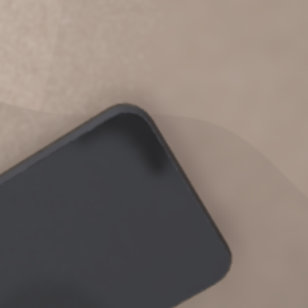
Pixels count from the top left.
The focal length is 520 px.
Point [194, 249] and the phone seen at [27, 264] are 2.2 in apart.
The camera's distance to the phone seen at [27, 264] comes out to 6.9 in.
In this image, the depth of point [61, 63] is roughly 6.6 in.
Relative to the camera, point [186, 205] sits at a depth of 7.1 in.
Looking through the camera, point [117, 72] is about 6.8 in away.
